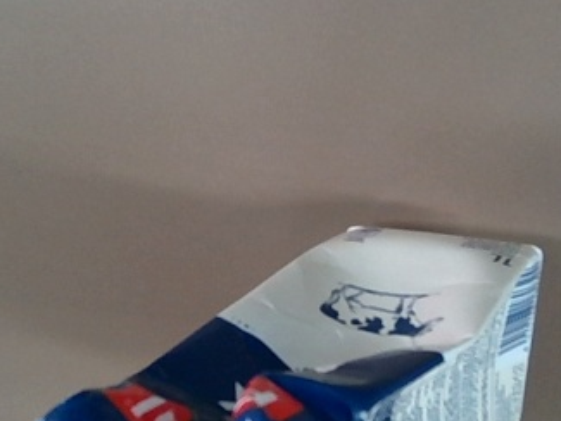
When pixel (x=247, y=413) and pixel (x=542, y=152) are compared by distance to the camera, the closer is pixel (x=247, y=413).
Going straight from pixel (x=30, y=363) to pixel (x=560, y=228) covers 28 centimeters.
Seen from the camera, pixel (x=45, y=340) lies at a depth of 35 centimeters.
